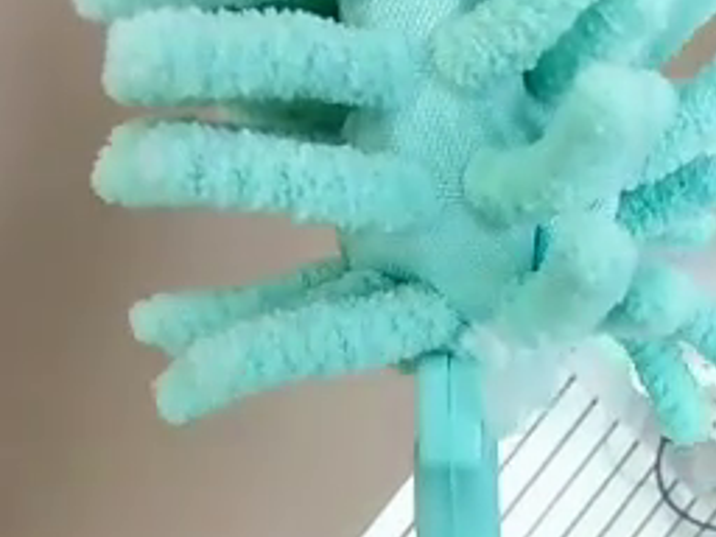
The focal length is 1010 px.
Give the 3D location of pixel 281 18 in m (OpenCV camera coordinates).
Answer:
(-0.008, -0.026, 0.104)

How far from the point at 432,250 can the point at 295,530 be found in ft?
1.564

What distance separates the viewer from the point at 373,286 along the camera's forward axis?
0.117 metres

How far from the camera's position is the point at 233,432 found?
541mm

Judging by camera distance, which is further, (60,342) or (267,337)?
(60,342)

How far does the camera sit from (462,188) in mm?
107

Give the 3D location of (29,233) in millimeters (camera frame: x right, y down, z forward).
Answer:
(-164, -20, 491)

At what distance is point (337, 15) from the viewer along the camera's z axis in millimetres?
110

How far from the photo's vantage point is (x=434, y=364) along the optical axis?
4.55 inches

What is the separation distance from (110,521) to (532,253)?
18.17 inches

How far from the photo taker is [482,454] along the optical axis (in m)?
0.115

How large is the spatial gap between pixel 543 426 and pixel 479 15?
2.280 feet

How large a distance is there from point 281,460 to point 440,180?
462mm

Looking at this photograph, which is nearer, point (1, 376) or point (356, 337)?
point (356, 337)

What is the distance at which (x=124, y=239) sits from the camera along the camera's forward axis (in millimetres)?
509

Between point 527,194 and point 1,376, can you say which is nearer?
point 527,194

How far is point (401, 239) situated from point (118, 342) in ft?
1.395

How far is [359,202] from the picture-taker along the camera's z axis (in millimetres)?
107

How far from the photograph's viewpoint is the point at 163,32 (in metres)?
0.102

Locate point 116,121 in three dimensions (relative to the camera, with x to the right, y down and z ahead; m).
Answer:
(-0.122, -0.075, 0.499)

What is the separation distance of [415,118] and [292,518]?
0.481 m
